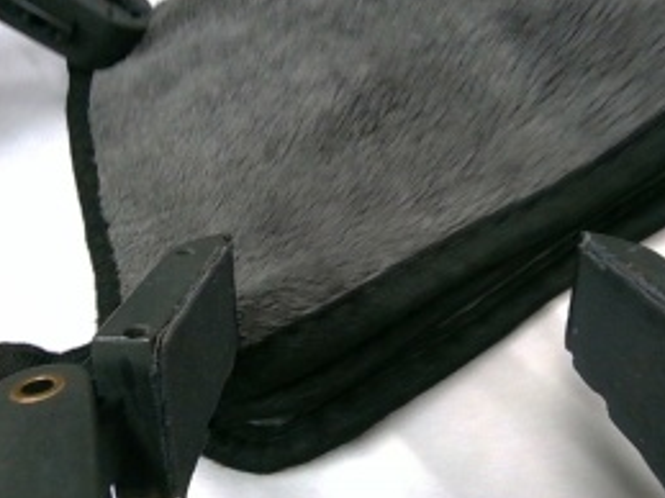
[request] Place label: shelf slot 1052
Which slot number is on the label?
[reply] Slot 1052
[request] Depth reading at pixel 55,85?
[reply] About 21.9 cm.
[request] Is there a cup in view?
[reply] No, there is no cup in view.
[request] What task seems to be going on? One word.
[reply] Folding
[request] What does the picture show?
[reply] A grey, fuzzy piece of fabric with black edging lies on a white surface, with dark gripper fingers in the foreground.
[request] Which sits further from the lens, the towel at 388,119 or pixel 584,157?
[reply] The towel at 388,119.
